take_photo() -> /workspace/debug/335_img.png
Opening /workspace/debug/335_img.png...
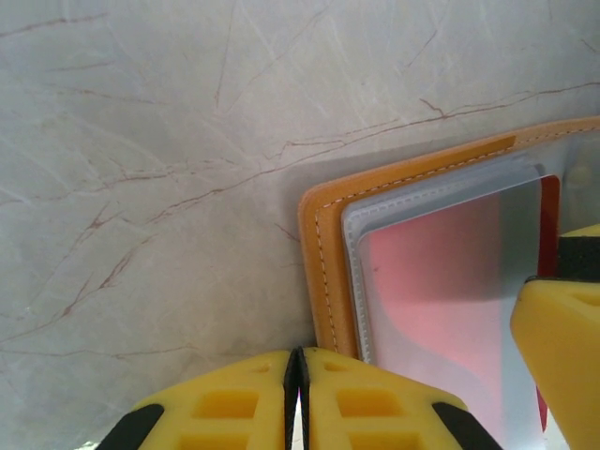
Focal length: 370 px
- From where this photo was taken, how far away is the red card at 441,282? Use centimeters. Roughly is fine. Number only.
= 9
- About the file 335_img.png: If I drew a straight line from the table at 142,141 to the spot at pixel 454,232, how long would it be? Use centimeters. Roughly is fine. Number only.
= 7
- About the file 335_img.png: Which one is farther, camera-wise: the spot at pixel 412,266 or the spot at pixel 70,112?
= spot at pixel 412,266
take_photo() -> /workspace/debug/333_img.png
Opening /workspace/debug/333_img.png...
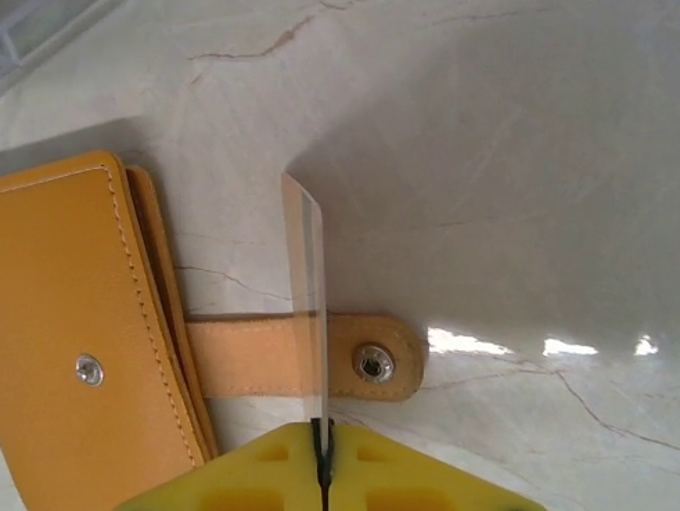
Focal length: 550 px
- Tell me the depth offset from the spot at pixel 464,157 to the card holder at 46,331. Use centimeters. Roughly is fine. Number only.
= 3
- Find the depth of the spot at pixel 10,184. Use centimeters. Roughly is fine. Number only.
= 13
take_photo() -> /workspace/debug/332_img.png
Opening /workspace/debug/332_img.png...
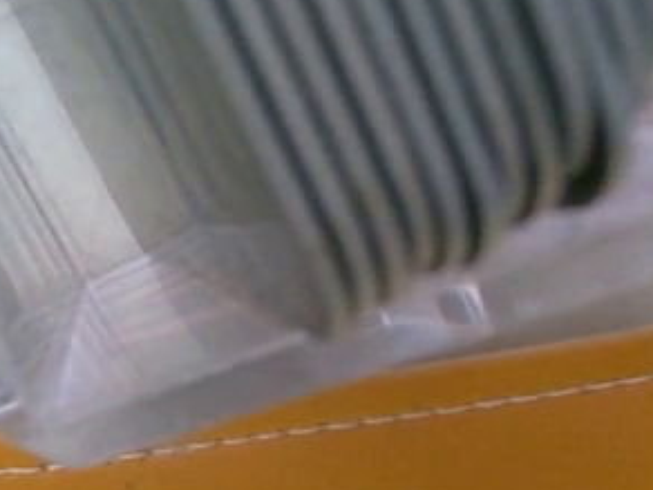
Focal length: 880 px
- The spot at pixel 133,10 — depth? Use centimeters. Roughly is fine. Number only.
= 8
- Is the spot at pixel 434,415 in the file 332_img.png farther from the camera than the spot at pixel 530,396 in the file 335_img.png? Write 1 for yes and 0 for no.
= 0
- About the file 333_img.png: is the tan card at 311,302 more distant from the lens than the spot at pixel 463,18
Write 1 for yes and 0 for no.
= 1
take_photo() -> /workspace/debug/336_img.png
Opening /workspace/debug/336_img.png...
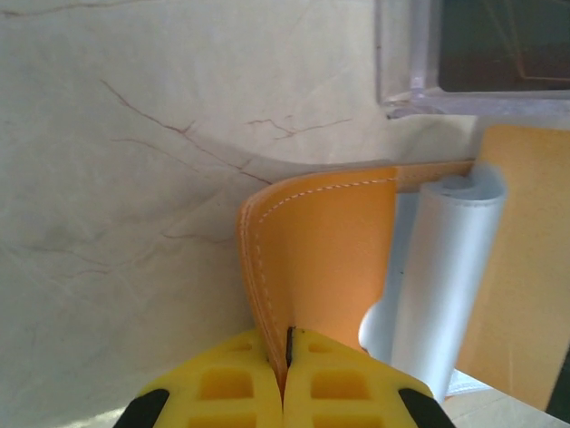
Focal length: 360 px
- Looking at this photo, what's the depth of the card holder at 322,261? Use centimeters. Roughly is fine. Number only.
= 9
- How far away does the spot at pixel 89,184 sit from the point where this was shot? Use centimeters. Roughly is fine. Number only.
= 7
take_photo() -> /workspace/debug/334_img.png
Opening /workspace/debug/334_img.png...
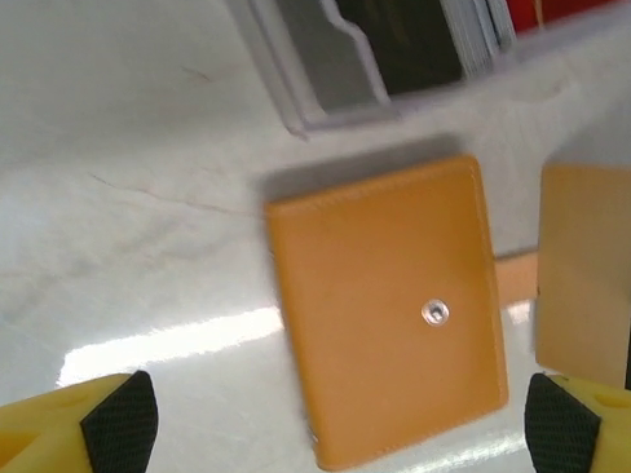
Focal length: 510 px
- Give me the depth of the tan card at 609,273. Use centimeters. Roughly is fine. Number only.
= 18
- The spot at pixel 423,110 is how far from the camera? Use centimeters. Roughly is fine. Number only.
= 17
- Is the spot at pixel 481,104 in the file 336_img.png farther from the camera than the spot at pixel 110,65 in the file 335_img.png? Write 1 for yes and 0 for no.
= 1
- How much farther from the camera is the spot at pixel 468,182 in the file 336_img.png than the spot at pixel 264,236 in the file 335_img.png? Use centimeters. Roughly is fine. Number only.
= 2
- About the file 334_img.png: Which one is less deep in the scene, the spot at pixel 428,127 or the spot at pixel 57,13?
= spot at pixel 57,13
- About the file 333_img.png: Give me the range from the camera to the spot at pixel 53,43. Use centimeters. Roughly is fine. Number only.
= 13
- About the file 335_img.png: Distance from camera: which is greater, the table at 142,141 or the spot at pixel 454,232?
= spot at pixel 454,232
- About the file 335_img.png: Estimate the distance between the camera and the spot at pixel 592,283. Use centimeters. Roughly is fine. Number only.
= 7
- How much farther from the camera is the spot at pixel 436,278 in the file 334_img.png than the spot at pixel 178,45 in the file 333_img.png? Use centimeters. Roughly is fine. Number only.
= 6
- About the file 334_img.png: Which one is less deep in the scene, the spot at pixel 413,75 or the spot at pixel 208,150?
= spot at pixel 413,75
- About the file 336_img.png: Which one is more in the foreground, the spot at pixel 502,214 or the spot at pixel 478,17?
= spot at pixel 478,17
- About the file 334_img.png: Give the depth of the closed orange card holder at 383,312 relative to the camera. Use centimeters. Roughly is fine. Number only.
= 18
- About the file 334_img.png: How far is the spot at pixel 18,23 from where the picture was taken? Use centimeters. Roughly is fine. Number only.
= 14
